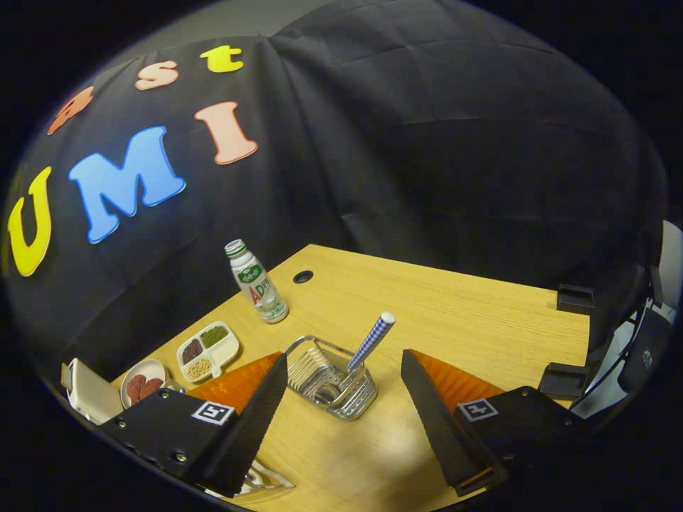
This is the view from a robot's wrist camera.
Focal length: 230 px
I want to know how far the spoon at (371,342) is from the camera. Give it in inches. 6.0 in or so.
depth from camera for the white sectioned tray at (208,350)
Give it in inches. 15.3 in, roughly.
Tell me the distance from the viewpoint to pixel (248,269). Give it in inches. 15.1 in from the camera.
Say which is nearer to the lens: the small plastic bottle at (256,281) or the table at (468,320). That's the table.
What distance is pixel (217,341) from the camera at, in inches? Approximately 16.2 in.
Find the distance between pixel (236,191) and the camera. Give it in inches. Depth: 28.3 in.
